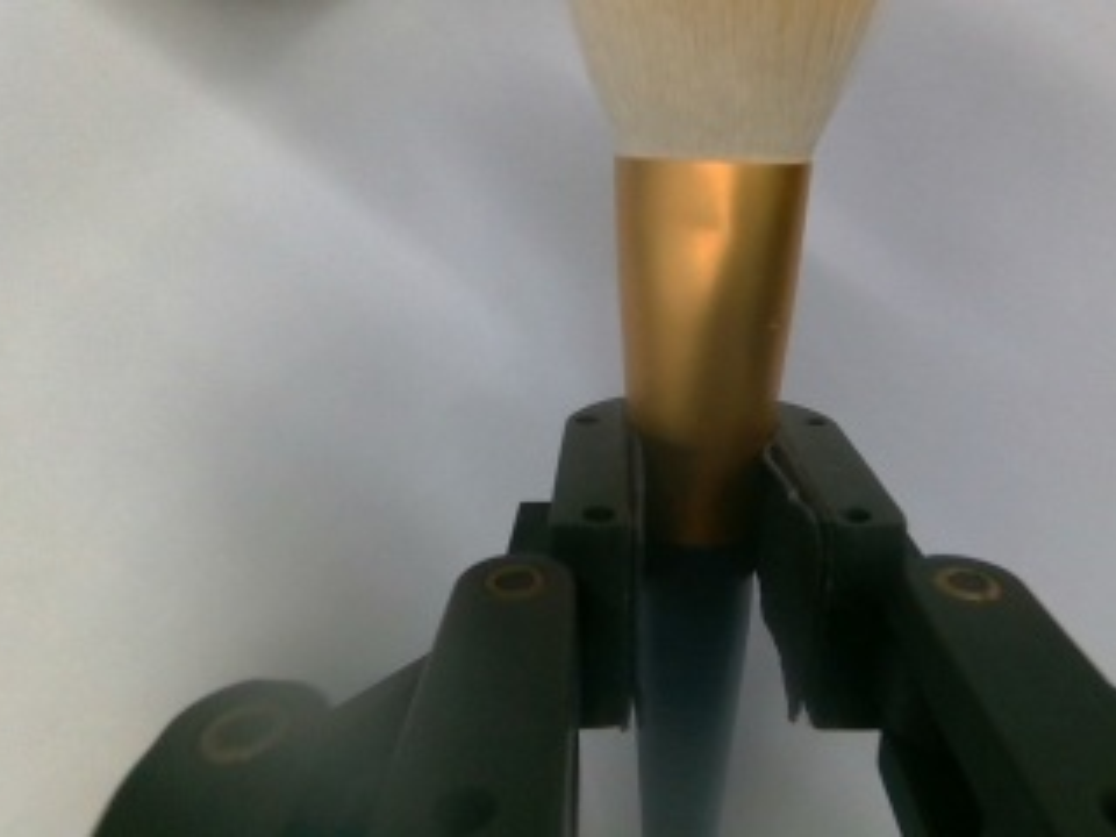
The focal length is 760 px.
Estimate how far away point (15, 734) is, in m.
0.146
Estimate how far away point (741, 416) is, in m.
0.078
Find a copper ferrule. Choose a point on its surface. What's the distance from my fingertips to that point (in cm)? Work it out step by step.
Where the fingertips would meet: pixel (686, 461), depth ≈ 11.2 cm
Copper ferrule: pixel (713, 214), depth ≈ 6.8 cm
Forward = object depth - fingertip depth = 6.8 - 11.2 = -4.4 cm
Right of the fingertips ≈ -0.1 cm
Down from the fingertips ≈ -2.5 cm
Straight-line distance = √(forward² + right² + down²) = √((-4.4)² + (-0.1)² + (-2.5)²) = 5.1 cm
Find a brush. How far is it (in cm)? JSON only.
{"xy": [716, 71], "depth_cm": 6.3}
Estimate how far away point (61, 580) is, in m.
0.145
